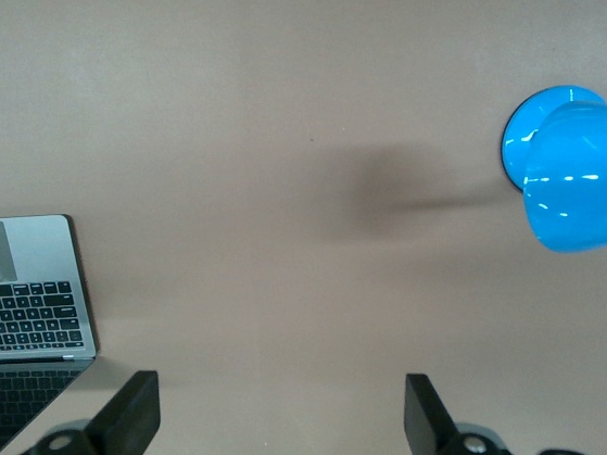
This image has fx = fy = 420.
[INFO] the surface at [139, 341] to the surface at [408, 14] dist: 563 millimetres
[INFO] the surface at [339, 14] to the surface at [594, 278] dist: 493 millimetres
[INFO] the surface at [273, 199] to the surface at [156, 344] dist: 272 millimetres
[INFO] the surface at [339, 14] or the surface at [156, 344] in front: The surface at [339, 14]
